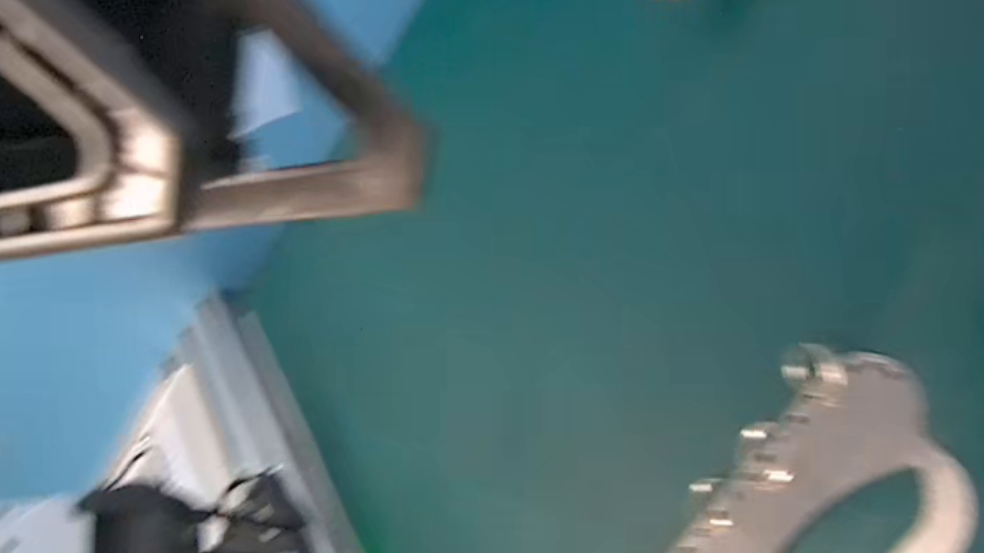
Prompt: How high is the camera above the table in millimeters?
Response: around 356mm

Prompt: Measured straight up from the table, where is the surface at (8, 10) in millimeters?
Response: around 329mm

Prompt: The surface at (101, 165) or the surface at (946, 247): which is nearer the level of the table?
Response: the surface at (946, 247)

